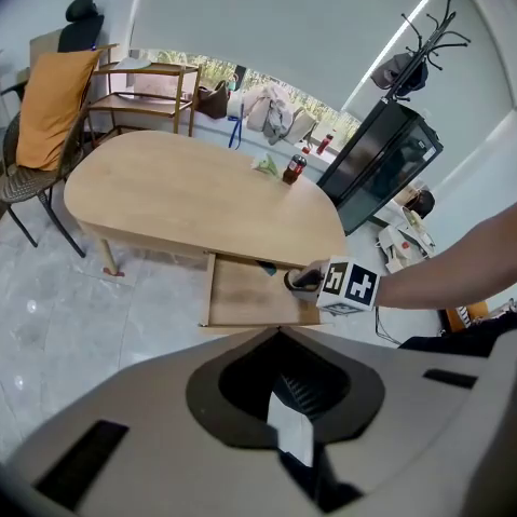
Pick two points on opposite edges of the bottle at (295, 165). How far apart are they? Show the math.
Physical size ~ 12.4 cm
Opposite edges: (286, 183), (301, 155)
Apparent size = sqrt((301 - 286)**2 + (183 - 155)**2) = 32 px
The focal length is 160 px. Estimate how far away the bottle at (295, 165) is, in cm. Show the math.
Distance = focal length * physical size / apparent size = 160 * 12.4 / 32 = 62.0 cm
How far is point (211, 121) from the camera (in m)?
0.964
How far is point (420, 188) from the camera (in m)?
1.615
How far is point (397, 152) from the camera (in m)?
0.774
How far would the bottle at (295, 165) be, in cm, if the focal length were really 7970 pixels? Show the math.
Distance = focal length * physical size / apparent size = 7970 * 12.4 / 32 = 3088.4 cm
